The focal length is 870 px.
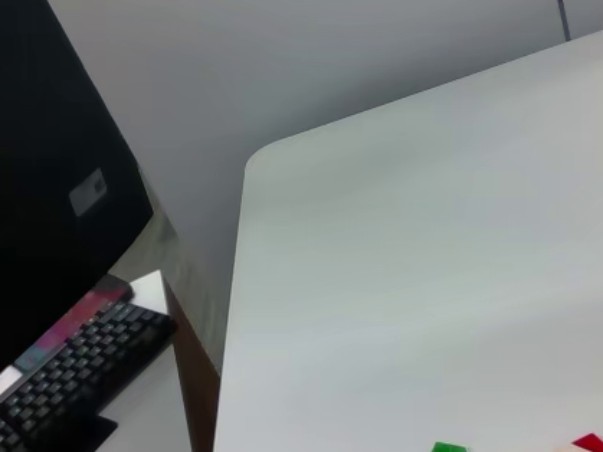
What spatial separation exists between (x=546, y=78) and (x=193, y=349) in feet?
1.838

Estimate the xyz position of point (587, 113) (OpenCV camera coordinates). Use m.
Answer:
(0.203, -0.080, 0.626)

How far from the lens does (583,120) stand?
62.1 centimetres

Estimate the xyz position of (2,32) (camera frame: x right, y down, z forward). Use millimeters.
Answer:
(-270, -175, 797)

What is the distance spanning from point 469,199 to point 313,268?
11.7cm

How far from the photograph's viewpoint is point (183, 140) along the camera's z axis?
0.805 m

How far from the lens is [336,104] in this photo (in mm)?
787

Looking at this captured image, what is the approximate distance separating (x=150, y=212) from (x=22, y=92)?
0.216 m

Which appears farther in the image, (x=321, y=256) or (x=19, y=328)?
(x=19, y=328)

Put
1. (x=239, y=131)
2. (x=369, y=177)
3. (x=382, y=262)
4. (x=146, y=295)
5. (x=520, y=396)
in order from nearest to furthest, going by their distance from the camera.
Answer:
(x=520, y=396)
(x=382, y=262)
(x=369, y=177)
(x=239, y=131)
(x=146, y=295)

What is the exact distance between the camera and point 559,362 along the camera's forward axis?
1.475 feet

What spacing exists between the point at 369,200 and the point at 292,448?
0.228m

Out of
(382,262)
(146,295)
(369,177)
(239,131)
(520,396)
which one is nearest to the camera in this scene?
(520,396)

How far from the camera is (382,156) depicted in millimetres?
686

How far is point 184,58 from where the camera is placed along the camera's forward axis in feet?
2.493

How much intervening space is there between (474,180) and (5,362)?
0.494 m

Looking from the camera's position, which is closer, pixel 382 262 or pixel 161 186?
pixel 382 262

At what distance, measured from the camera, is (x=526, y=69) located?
27.88 inches

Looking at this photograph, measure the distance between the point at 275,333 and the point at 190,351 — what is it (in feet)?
1.615

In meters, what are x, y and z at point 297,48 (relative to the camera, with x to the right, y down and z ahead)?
(-0.004, -0.153, 0.755)

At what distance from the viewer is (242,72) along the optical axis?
76.8 centimetres

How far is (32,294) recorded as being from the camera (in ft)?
2.820
